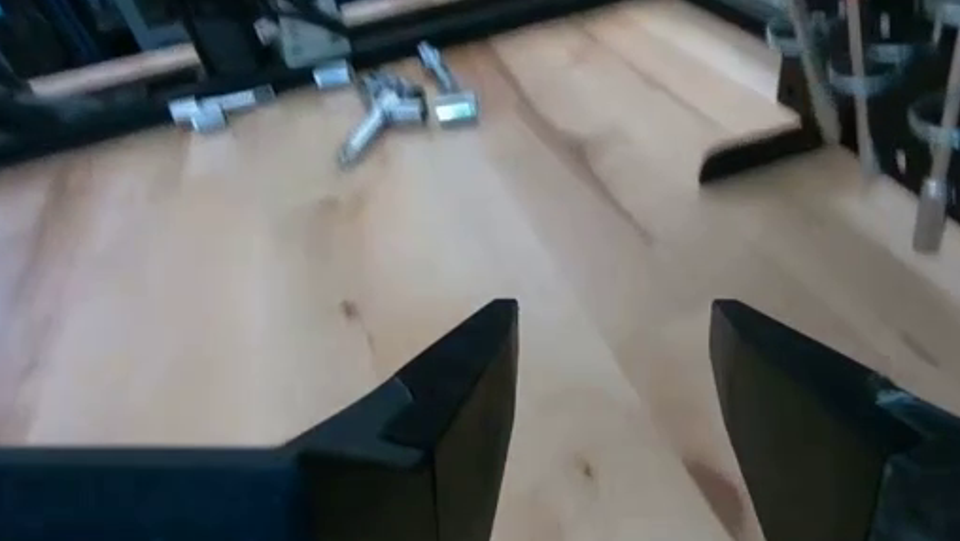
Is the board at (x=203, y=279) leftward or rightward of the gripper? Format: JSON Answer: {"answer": "left"}
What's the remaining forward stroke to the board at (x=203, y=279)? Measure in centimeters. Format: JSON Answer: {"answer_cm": 17.7}
